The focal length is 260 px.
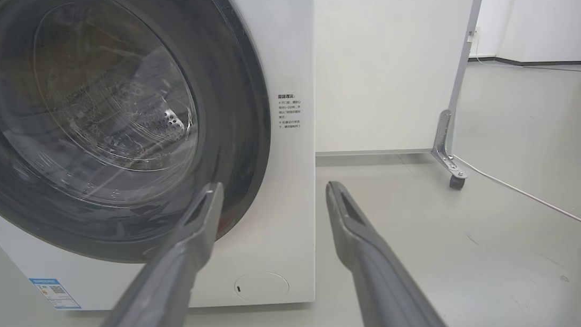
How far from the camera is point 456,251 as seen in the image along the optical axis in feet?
2.328

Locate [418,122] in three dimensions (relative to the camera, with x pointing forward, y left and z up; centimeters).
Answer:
(103.7, -49.8, 15.8)

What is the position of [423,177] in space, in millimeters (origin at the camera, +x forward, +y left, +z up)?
(1069, -539, -57)

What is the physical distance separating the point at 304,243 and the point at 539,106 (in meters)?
2.044

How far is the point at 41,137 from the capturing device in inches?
15.84

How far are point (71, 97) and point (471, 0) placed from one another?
107.5 centimetres

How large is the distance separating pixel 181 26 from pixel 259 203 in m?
0.271

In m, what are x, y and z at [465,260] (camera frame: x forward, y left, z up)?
(0.677, -0.466, -0.258)

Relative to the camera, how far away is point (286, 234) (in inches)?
18.79

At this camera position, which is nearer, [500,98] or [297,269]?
[297,269]

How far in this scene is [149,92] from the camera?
393mm

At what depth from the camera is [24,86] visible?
369mm

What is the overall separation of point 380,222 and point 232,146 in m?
0.640

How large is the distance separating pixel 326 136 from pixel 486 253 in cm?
64.8

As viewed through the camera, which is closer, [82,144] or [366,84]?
[82,144]

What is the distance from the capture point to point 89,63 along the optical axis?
37.4cm

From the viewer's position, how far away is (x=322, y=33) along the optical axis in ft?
2.942

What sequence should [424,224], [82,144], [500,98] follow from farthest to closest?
[500,98] → [424,224] → [82,144]

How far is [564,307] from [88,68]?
3.326 ft

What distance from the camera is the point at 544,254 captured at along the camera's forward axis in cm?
66.1

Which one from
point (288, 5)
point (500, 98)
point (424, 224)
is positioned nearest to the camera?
point (288, 5)

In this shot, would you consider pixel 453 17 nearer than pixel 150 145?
No

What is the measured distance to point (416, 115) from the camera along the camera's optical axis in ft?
3.362
